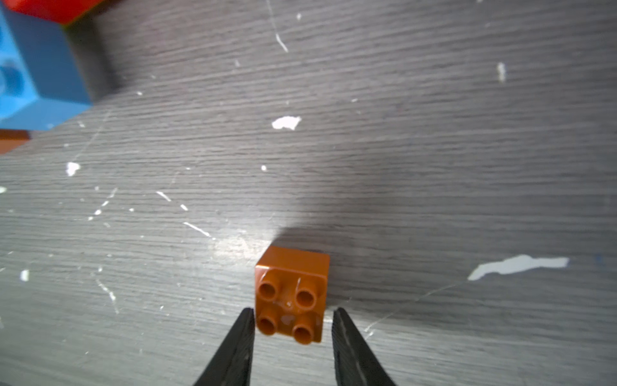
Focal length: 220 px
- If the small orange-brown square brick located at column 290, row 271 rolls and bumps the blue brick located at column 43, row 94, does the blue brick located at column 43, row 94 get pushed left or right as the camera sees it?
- Left.
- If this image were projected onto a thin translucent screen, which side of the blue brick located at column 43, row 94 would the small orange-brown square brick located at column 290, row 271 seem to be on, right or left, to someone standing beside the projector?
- Right.
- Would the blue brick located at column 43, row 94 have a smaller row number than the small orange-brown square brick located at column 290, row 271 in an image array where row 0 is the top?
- Yes.
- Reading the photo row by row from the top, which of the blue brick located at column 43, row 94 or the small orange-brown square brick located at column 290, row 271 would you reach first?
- The blue brick.
